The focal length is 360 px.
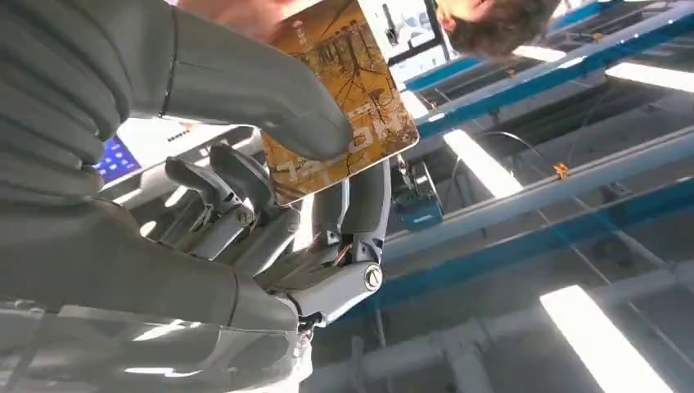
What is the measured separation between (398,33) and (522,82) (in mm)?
2262

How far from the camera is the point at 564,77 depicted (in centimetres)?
353.7

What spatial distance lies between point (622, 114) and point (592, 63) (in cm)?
80.5

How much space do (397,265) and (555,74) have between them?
102.98 inches

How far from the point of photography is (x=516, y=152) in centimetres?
311.3

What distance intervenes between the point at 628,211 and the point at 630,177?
256 mm

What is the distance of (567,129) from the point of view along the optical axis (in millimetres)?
3117

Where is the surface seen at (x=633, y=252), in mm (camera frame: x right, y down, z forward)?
(1615, 301, 1977)

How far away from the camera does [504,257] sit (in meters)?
2.33

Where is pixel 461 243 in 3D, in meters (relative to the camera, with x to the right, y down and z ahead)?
(0.807, 0.316, 2.522)

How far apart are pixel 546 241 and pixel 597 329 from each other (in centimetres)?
87.0

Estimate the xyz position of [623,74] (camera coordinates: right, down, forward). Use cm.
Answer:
(236.7, -107.7, 300.9)

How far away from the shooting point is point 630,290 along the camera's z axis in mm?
1782

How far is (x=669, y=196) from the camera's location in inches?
79.70

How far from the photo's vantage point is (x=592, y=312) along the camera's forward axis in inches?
61.01

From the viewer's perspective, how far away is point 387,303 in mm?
2527

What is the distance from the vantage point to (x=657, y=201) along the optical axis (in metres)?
2.05

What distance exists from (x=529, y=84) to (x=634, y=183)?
5.714ft
